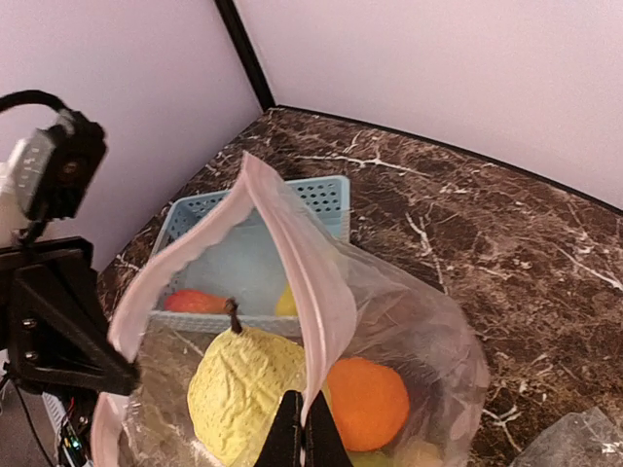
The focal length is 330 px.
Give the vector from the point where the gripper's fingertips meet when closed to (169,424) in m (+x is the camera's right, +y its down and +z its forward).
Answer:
(-0.180, 0.206, 0.285)

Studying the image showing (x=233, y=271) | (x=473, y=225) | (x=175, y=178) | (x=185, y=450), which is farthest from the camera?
(x=175, y=178)

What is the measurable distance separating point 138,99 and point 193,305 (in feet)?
1.46

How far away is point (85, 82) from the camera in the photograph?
19.22 inches

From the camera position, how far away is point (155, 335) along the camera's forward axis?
472mm

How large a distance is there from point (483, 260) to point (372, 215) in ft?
0.59

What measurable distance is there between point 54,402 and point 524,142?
3.100ft

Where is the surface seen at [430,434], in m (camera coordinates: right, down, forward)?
(0.136, 0.212, 0.292)

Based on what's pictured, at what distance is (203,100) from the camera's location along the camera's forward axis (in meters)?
0.70

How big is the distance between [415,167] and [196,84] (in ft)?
1.65

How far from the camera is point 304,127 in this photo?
2.292 ft

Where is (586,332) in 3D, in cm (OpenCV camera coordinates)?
(35.3, 12.2, 29.7)

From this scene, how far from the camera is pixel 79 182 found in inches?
5.55

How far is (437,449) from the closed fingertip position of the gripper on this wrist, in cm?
29.3

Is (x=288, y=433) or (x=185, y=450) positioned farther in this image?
(x=185, y=450)

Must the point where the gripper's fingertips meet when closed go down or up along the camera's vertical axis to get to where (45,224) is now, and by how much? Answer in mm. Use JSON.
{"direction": "up", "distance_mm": 57}

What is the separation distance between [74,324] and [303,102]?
74.7 cm

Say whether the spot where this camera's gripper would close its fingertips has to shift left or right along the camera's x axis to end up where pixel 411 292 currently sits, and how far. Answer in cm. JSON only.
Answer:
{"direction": "right", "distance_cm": 13.8}

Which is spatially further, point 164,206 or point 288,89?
point 288,89

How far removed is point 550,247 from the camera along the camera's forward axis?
379 mm

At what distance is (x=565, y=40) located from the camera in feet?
0.96

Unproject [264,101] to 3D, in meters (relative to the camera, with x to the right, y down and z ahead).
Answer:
(-0.099, -0.347, 0.823)

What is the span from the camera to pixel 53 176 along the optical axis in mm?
124

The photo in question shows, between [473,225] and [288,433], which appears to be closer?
[288,433]

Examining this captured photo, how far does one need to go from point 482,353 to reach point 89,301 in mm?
386

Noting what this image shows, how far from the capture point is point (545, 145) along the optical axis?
0.43 m

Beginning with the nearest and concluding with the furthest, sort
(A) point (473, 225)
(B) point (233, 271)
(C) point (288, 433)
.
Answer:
(C) point (288, 433) < (A) point (473, 225) < (B) point (233, 271)
